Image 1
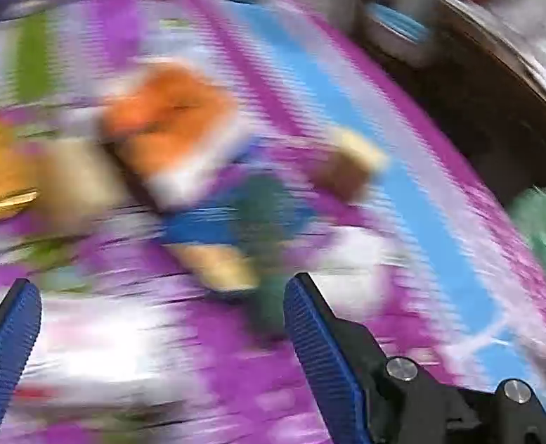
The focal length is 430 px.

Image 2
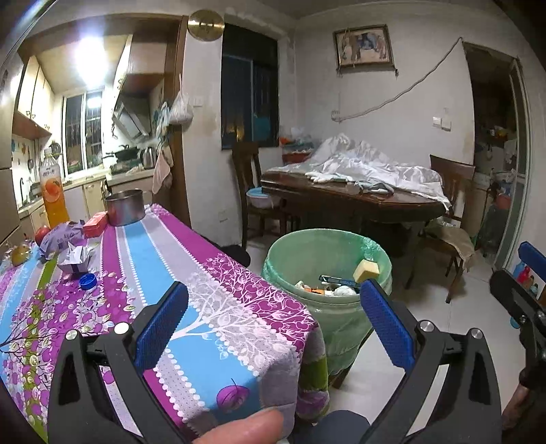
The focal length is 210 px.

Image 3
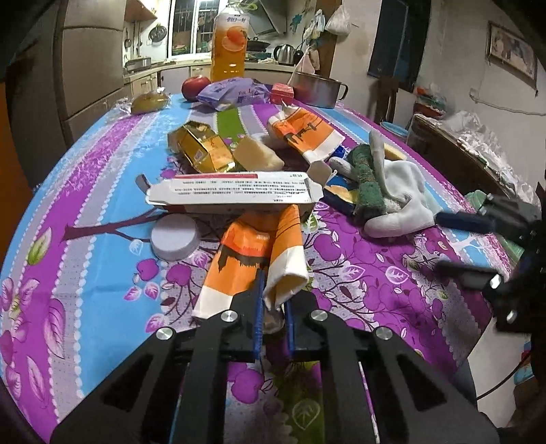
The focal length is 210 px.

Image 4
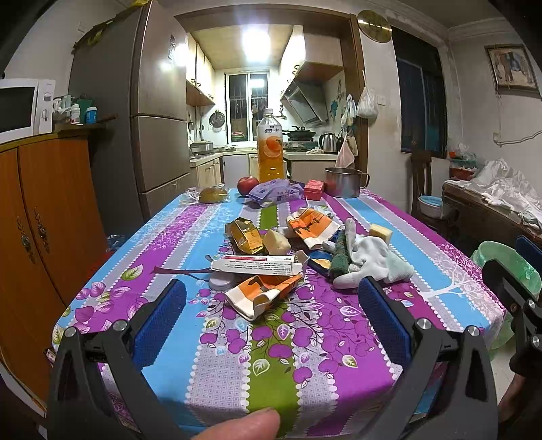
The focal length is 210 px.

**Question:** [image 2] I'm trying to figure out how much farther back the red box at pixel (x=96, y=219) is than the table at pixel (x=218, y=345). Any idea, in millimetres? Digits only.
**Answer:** 266

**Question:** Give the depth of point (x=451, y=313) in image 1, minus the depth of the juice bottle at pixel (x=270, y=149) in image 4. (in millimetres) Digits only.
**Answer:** -341

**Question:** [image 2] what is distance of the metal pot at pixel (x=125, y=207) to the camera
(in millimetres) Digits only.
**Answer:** 516

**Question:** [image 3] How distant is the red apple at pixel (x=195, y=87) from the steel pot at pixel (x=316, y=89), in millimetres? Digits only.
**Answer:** 313

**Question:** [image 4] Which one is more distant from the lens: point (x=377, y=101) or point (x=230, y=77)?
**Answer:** point (x=230, y=77)

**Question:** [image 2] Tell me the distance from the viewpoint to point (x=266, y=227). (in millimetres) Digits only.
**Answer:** 2128

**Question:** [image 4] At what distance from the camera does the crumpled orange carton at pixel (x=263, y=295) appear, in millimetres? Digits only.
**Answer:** 209

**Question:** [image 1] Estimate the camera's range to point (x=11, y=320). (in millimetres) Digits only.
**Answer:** 84

